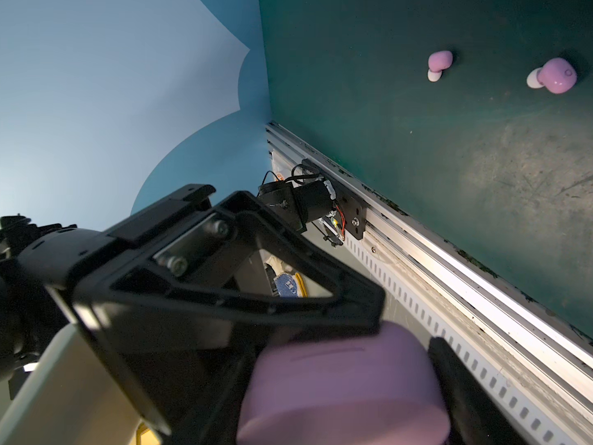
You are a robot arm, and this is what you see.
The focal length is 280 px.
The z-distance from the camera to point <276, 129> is 654 mm.
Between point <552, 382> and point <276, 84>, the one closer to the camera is point <552, 382>.
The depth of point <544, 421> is 252 mm.
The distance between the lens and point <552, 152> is 175 mm.
